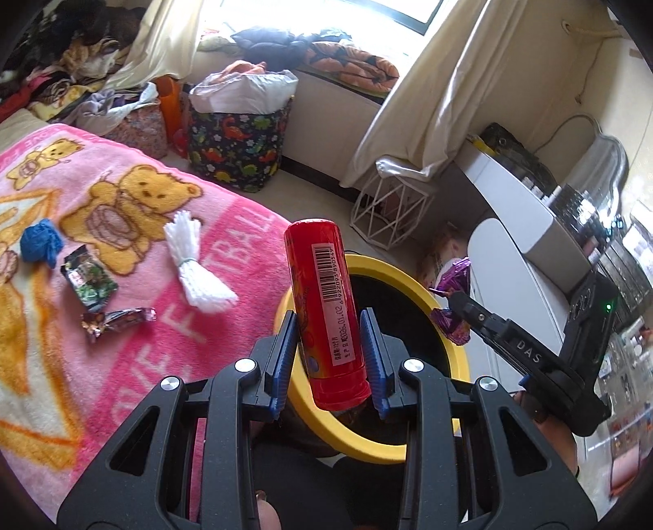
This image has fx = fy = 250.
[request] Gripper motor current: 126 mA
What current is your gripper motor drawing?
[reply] My gripper motor is drawing 126 mA.
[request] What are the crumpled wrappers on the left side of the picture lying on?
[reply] They are lying on the pink blanket with teddy bears on it.
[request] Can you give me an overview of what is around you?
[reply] I'm in a cluttered, sunlit bedroom, with my black gripper holding a red cylindrical container above a yellow-rimmed bin. To the left is a bed with a pink teddy bear blanket and some small items of rubbish on it, and to the right are another gripper holding a purple wrapper and a white table. Clothes are piled up by the window at the back.
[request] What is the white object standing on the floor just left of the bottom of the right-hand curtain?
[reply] It looks like a patterned fabric basket with a white liner, filled with things.
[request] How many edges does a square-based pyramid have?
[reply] Eight edges
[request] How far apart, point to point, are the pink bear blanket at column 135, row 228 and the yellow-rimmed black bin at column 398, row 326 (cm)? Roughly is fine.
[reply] 42
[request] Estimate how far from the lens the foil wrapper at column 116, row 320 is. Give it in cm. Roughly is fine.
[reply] 17
